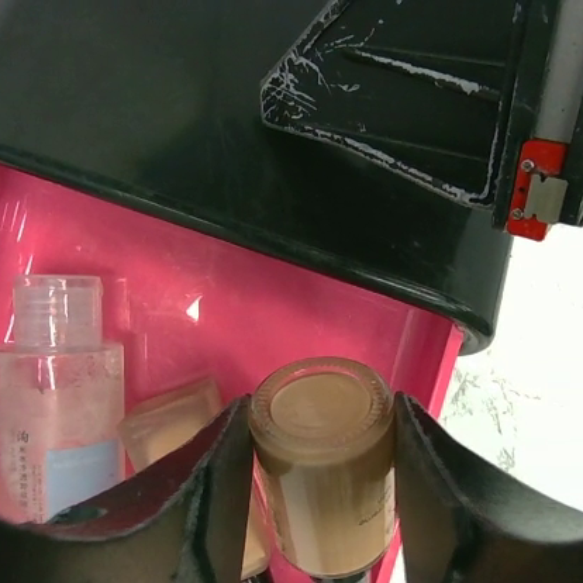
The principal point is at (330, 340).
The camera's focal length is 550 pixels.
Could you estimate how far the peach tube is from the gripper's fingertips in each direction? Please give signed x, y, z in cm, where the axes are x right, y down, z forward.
0.1, 1.7, -1.6
